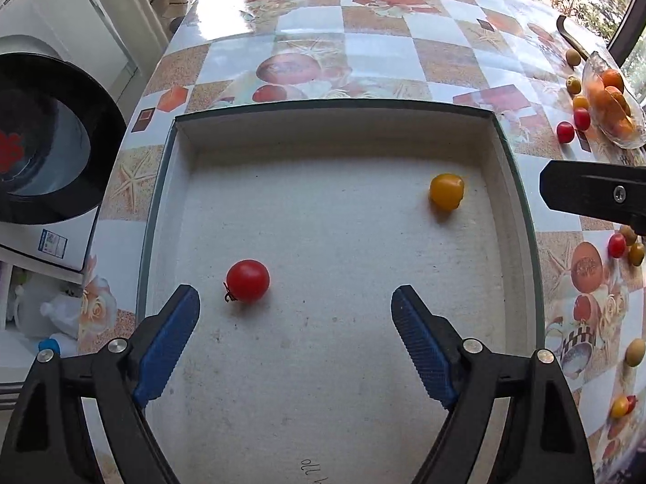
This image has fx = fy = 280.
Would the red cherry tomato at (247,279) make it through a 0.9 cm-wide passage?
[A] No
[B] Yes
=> A
